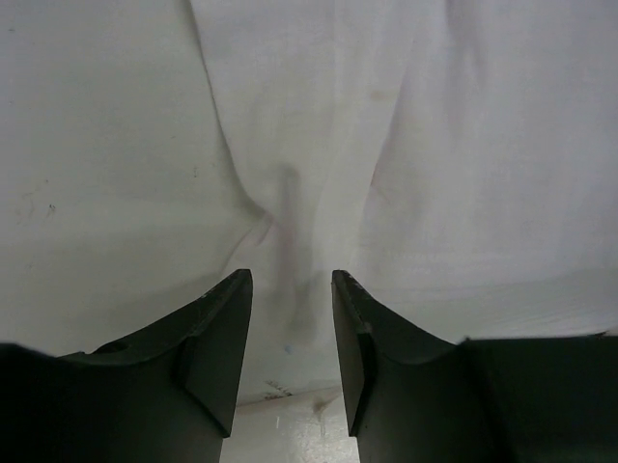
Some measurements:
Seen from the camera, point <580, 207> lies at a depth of 208 millimetres.
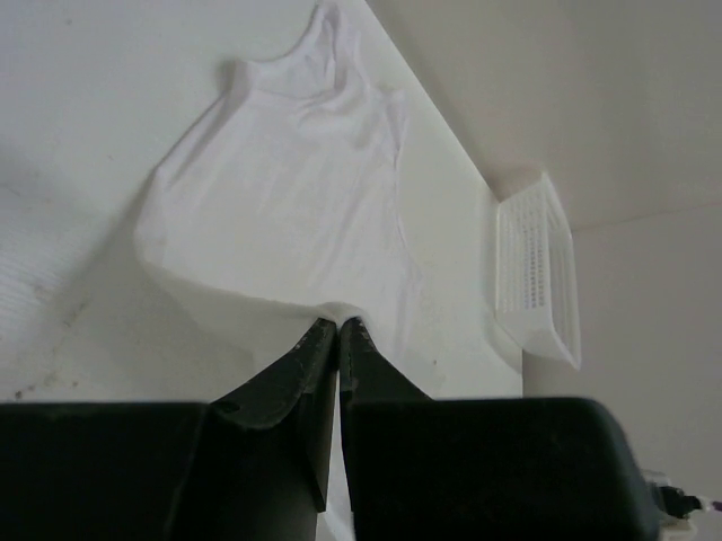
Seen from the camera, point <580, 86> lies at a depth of 690 millimetres.
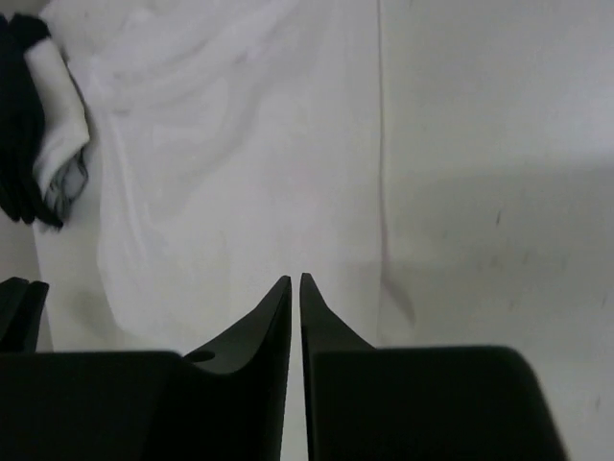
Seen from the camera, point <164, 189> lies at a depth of 337 millimetres.
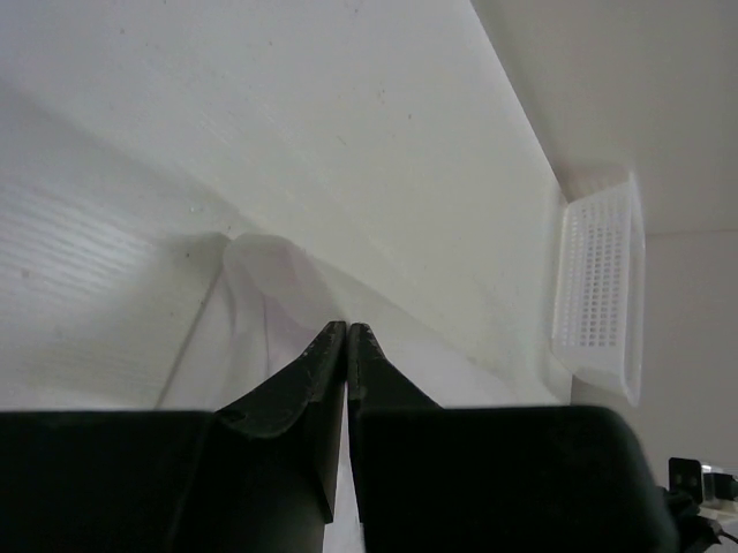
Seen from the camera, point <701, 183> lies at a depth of 708 millimetres.
